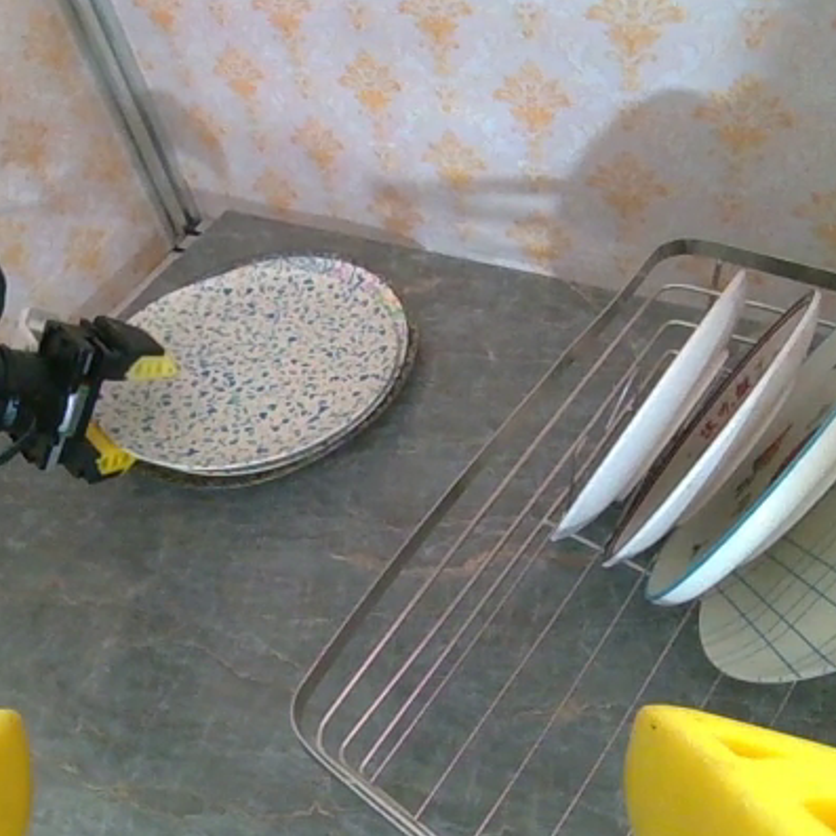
Query: The smaller pale plate near <744, 401> sits toward which compass direction, east or west, if this photo was taken with the camera level and looking north?
Result: East
Query: Tapping the smaller pale plate near <744, 401> on its right edge sends it which way, away from the centre or toward the centre of the image?
Result: Toward the centre
